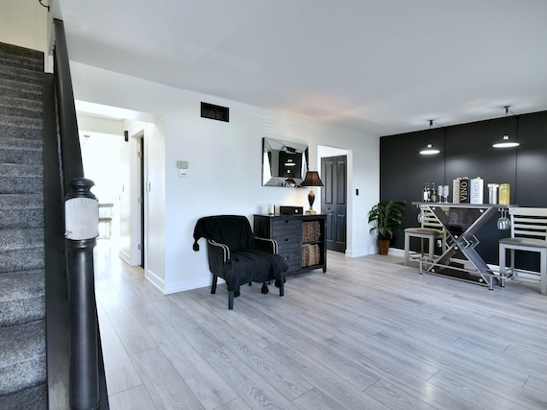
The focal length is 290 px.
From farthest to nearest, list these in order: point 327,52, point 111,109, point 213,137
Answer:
point 213,137
point 111,109
point 327,52

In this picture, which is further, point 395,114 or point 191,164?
point 395,114

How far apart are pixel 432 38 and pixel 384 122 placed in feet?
9.06

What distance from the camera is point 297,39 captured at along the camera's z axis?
2469 mm

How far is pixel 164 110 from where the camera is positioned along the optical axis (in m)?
3.48

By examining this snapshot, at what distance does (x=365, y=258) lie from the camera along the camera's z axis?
5.72 m

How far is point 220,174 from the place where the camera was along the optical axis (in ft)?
13.0

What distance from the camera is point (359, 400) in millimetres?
1720

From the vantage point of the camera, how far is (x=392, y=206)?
5992 millimetres

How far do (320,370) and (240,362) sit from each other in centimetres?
57

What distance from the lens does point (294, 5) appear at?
2.01m

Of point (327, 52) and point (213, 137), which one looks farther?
point (213, 137)

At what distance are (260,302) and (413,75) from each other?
299cm

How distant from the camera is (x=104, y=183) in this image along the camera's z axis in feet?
28.8

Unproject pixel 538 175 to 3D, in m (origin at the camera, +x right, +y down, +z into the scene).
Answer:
(3.93, -0.44, 4.39)

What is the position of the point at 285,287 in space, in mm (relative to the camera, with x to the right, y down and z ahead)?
(163, 1092, 3853)

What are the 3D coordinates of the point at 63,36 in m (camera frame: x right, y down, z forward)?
(-1.47, -1.18, 2.01)

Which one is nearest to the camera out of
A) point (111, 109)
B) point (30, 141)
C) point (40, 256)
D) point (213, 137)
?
point (40, 256)

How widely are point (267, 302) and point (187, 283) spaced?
110 cm

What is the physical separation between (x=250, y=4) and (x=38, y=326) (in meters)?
2.25

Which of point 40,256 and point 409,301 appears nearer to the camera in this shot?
point 40,256

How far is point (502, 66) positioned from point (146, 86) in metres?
3.74

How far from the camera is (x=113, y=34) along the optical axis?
2.39 metres
